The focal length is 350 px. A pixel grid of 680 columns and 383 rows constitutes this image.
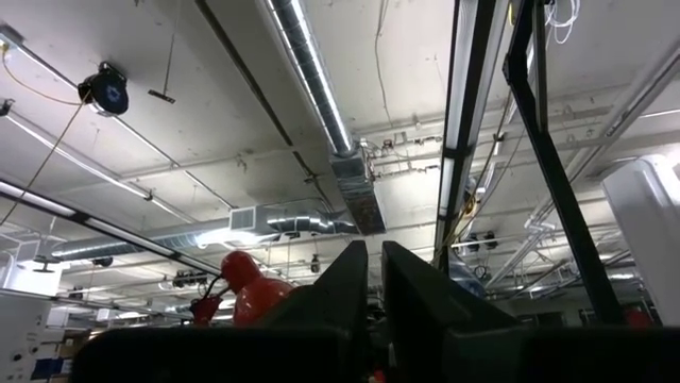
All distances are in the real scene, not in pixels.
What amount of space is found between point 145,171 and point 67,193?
3.392 ft

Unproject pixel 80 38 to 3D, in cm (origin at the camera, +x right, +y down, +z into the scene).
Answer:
(-168.6, -100.2, 218.4)

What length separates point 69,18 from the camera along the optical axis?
2.053 metres

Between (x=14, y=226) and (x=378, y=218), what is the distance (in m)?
4.463

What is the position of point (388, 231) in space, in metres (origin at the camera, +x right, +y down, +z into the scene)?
(0.620, 0.496, 4.737)

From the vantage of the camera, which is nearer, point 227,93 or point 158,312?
point 227,93

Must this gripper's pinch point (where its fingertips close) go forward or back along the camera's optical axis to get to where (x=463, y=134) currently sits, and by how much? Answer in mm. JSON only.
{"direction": "forward", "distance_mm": 1959}

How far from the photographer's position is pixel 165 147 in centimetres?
331.4

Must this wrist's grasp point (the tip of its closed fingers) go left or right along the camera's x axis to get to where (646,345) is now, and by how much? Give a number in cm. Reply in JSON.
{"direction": "right", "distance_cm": 2.1}

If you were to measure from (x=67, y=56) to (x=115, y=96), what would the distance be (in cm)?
36.7

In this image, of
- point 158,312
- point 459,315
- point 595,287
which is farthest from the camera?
point 158,312

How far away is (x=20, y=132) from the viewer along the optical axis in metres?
2.869

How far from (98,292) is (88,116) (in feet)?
13.936

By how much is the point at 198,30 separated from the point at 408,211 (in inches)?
118.03

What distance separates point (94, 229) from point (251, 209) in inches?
69.65

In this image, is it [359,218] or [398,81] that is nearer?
[398,81]

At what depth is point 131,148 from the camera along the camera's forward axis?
3.264 m

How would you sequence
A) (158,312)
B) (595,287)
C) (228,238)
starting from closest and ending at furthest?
(595,287) < (228,238) < (158,312)

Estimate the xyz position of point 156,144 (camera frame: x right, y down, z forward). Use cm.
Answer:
(-177.0, -48.4, 325.0)

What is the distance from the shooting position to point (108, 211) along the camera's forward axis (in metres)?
4.232

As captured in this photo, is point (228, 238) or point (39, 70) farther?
point (228, 238)

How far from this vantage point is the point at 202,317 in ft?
1.769

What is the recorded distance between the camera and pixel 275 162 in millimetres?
3703

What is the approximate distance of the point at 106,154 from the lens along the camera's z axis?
10.914 feet

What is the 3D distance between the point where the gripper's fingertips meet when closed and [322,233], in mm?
4502

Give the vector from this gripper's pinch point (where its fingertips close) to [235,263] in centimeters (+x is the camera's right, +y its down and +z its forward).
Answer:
(-18.8, 9.3, 45.8)

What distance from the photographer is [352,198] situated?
3699 mm
